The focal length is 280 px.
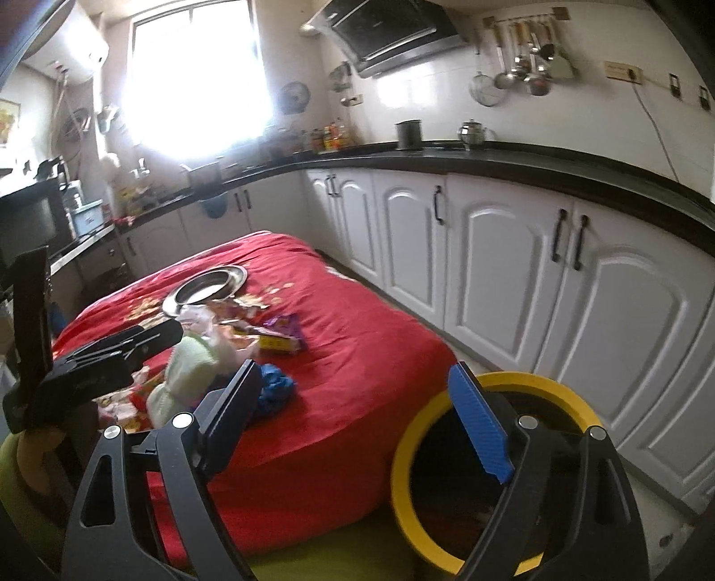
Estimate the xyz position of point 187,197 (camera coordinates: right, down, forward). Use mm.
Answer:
(-1018, -584, 1360)

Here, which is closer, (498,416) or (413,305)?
(498,416)

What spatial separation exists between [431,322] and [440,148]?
2.674 ft

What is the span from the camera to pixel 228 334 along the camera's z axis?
0.992 ft

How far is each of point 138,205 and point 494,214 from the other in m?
2.178

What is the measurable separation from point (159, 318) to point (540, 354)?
0.939m

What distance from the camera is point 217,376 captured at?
27.2 cm

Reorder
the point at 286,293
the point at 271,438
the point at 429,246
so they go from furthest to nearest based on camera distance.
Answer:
the point at 429,246 → the point at 286,293 → the point at 271,438

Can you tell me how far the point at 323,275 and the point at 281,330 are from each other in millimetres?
173

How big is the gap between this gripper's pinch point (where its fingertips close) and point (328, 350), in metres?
0.214

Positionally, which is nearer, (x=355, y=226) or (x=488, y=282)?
(x=488, y=282)

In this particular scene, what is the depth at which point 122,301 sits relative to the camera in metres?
0.540

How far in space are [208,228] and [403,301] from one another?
1.239 metres

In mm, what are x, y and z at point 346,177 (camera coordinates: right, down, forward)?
(-43, -554, 1222)

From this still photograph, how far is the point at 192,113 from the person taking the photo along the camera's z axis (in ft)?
4.885

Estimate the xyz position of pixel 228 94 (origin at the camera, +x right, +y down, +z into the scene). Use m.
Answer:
(-1.007, -1.575, 1.564)

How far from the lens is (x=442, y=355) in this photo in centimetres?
32.6

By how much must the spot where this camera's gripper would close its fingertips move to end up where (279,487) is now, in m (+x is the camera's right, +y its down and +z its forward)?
(-0.071, 0.141, 0.069)

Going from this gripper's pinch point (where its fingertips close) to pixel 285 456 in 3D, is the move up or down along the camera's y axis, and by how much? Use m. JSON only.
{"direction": "down", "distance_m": 0.115}

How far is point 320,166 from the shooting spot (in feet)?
4.443

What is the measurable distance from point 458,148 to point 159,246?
5.764ft

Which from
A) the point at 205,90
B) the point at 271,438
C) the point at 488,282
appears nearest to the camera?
the point at 271,438

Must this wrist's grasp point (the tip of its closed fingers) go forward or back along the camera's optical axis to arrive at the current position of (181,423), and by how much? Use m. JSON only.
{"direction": "back", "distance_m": 0.062}

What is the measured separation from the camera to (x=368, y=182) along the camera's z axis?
1083 mm

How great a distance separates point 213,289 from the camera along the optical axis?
1.741ft

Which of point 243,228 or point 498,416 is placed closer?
point 498,416

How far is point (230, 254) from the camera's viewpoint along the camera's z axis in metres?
0.663
